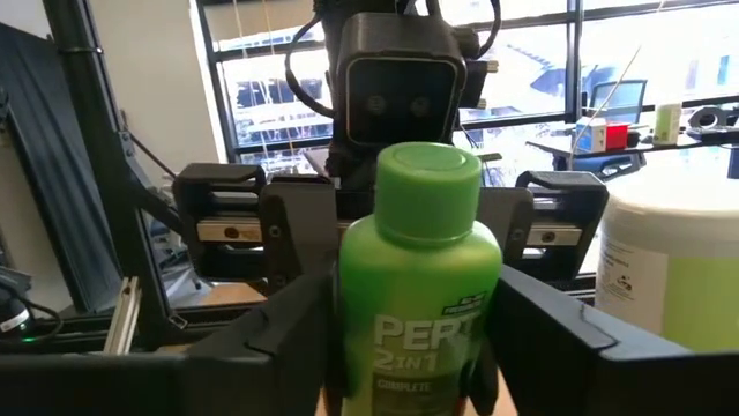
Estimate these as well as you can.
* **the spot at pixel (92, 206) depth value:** 223.0 cm
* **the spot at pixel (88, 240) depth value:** 214.0 cm
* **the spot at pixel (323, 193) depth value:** 14.2 cm
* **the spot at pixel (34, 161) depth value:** 188.5 cm
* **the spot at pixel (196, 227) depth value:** 15.8 cm
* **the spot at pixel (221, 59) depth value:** 297.3 cm
